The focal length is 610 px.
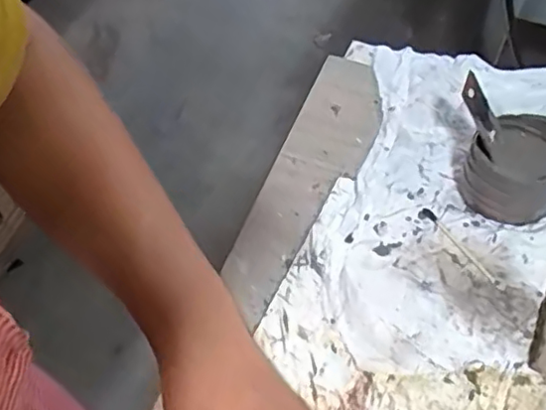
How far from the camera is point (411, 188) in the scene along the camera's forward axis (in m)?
0.429

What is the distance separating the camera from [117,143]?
0.343 m

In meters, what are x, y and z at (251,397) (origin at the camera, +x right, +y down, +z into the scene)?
(-0.010, 0.091, 0.290)

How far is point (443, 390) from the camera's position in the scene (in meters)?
0.351

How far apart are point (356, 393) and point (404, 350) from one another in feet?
0.123

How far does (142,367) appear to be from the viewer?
4.249 feet

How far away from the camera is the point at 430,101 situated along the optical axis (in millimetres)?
474

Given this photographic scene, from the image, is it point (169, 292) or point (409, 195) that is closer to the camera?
point (169, 292)

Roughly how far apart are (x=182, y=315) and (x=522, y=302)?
211 millimetres

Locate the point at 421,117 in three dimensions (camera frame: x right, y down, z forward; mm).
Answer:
(114, -67, 465)

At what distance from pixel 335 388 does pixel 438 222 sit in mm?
130

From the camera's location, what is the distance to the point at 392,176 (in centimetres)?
43.3

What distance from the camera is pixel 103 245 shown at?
31.7 centimetres

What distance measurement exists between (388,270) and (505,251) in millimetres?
74

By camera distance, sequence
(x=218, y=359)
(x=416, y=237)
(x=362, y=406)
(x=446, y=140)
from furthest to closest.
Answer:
(x=446, y=140) > (x=416, y=237) > (x=362, y=406) > (x=218, y=359)

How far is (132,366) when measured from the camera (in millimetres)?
1295

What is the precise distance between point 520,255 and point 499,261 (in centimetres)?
1.3

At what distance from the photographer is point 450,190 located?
1.400 feet

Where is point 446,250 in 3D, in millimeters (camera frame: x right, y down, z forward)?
(113, 30, 396)

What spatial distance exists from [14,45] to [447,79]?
1.080 feet

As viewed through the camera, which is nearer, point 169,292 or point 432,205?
point 169,292

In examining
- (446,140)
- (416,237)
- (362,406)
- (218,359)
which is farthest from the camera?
(446,140)

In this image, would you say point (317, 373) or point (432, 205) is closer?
point (317, 373)
